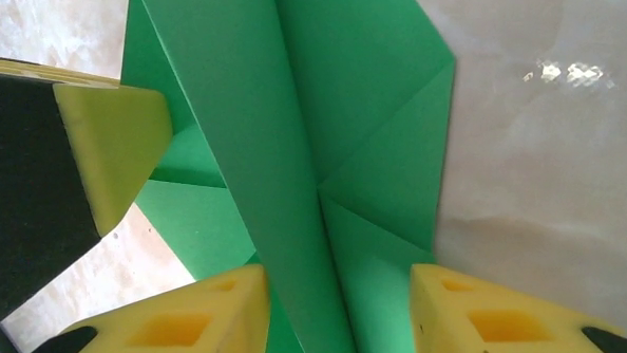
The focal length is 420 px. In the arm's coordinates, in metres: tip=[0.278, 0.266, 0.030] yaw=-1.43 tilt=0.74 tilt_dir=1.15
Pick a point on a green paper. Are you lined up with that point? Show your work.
Green paper: pixel (374, 260)
Going straight down, the gripper lands at: (385, 256)
Gap right in the picture ≈ -0.003 m
Gap up in the picture ≈ -0.003 m
Picture right, in the arm's axes = (cos(yaw), sin(yaw)) = (cos(-1.43), sin(-1.43)) = (0.140, -0.990)
Picture up, in the arm's axes = (-sin(yaw), cos(yaw)) = (0.990, 0.140)
Move = gap right * picture right + gap up * picture up = -0.003 * (0.140, -0.990) + (-0.003) * (0.990, 0.140) = (-0.003, 0.003) m
New position = tip + move = (0.278, 0.266) + (-0.003, 0.003) = (0.275, 0.269) m
Distance to move = sqrt((-0.003)^2 + 0.003^2) = 0.004 m
Lined up (within 0.02 m)? 0.004 < 0.02, so yes
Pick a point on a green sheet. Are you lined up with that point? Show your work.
Green sheet: pixel (308, 69)
Going straight down, the gripper lands at: (385, 256)
Gap right in the picture ≈ -0.022 m
Gap up in the picture ≈ 0.050 m
Picture right, in the arm's axes = (cos(yaw), sin(yaw)) = (cos(-1.43), sin(-1.43)) = (0.140, -0.990)
Picture up, in the arm's axes = (-sin(yaw), cos(yaw)) = (0.990, 0.140)
Move = gap right * picture right + gap up * picture up = -0.022 * (0.140, -0.990) + 0.050 * (0.990, 0.140) = (0.046, 0.029) m
New position = tip + move = (0.278, 0.266) + (0.046, 0.029) = (0.324, 0.295) m
Distance to move = sqrt(0.046^2 + 0.029^2) = 0.054 m
Lined up (within 0.02 m)? 0.054 >= 0.02, so no
